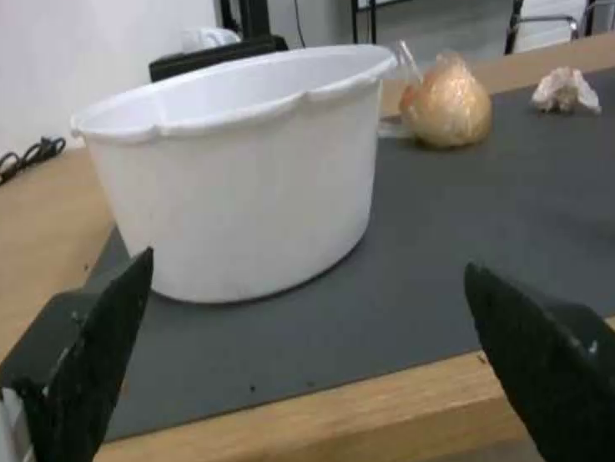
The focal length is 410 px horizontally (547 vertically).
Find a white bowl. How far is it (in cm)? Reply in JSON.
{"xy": [235, 165], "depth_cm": 20.9}
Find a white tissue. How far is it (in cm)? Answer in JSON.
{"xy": [564, 88], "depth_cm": 43.3}
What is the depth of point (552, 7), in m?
2.28
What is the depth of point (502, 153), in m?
0.38
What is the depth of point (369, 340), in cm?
21.2
